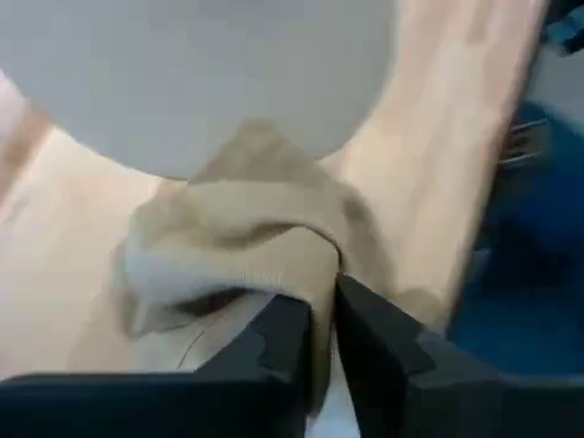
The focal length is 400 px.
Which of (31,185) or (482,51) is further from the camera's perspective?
(482,51)

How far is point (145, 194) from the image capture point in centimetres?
30.5

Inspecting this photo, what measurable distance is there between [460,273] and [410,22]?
9.96 inches

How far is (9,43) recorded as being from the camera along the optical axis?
289 mm

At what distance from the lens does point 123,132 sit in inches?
12.07

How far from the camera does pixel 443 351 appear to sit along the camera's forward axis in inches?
2.57

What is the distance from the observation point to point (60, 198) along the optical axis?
0.948 ft

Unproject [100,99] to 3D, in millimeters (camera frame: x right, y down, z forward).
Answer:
(-149, -93, 304)

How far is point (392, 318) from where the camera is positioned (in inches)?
3.10

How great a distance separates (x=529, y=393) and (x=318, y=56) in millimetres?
366

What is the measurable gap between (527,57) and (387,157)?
21.5cm

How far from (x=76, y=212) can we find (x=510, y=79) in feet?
1.447

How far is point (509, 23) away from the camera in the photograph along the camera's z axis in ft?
1.414

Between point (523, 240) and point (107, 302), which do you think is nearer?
point (107, 302)

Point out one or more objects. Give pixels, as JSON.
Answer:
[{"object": "napkin", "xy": [309, 250]}]

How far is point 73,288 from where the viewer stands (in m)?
0.286

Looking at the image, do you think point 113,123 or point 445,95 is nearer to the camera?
point 113,123

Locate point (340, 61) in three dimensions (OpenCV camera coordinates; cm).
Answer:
(4.4, -14.6, 36.8)
